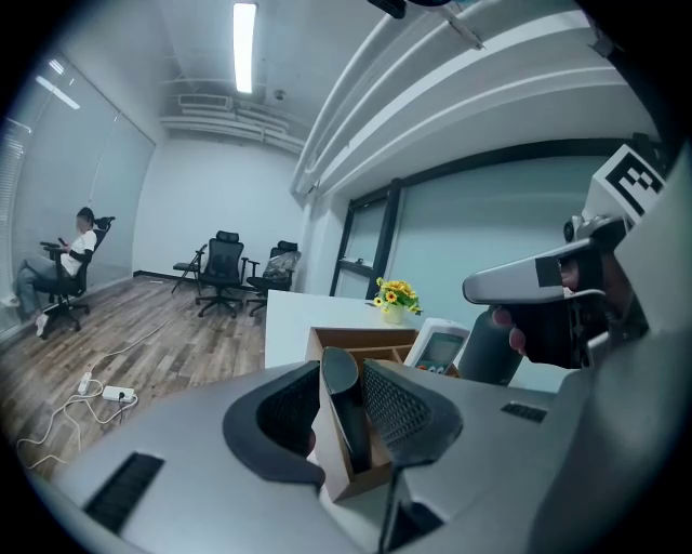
[request] How much is the distance from the spot at (205, 352) to the spot at (295, 205) (millimeters)?
[reply] Around 2732 millimeters
[request] the spot at (414, 160) vs the spot at (479, 193), which is further away
[reply] The spot at (414, 160)
[request] How far from the camera would you say the spot at (436, 255) is (millimeters)?
[reply] Around 1036 millimeters
[request] Taking depth into account, what's the distance between the spot at (414, 160) and the spot at (479, 193) (millimeters)?
[reply] Around 516 millimeters
[request] Check: the spot at (215, 233) nearer than 1400 millimeters to camera? Write 1 for yes and 0 for no.
[reply] 0
[request] Depth order question: does the spot at (295, 205) come after the spot at (205, 352) going away from the camera? Write 1 for yes and 0 for no.
[reply] 1
